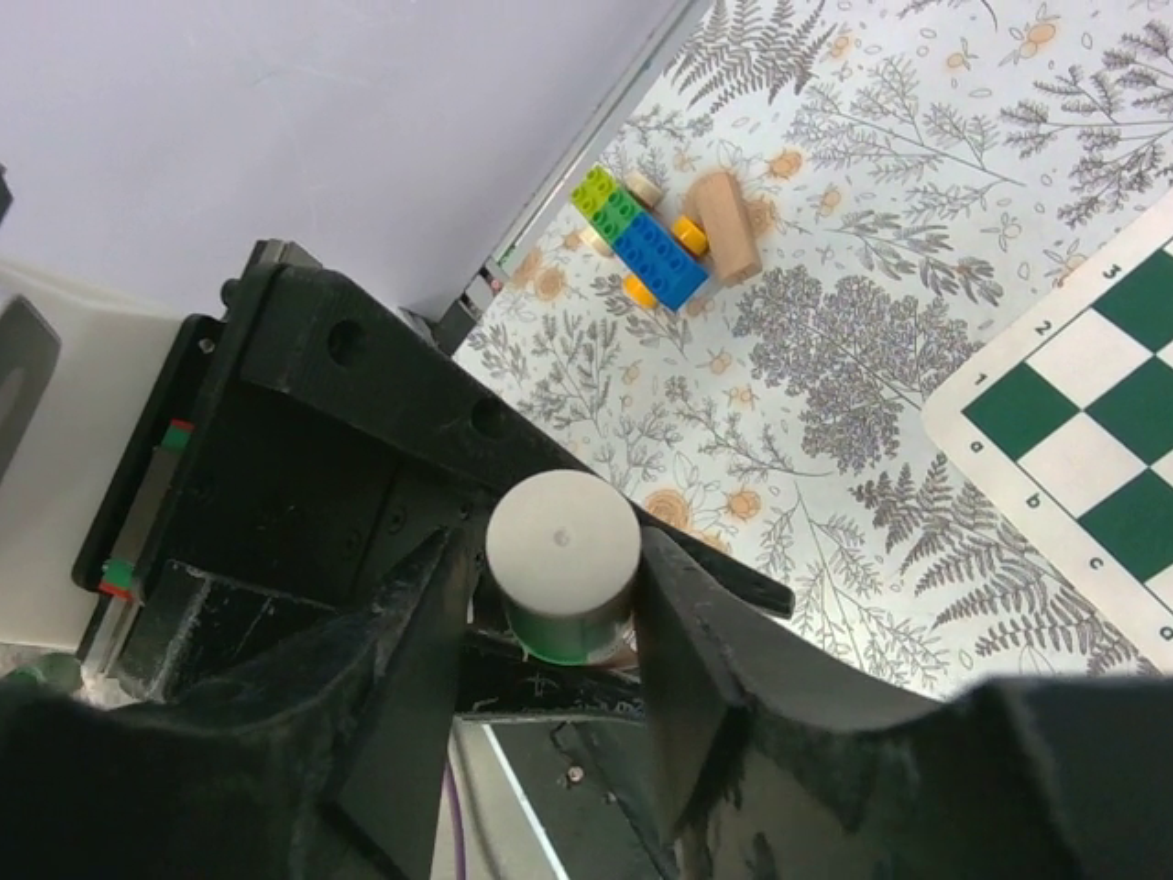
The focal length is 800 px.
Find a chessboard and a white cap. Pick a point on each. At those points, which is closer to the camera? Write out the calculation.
Chessboard: at (1128, 417), depth ~ 35.6 cm
White cap: at (561, 523), depth ~ 12.1 cm
Compare the depths: 12.1 < 35.6
Closer to the camera: white cap
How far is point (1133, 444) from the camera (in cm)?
35.3
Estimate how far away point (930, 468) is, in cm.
40.8
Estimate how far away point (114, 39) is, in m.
0.499
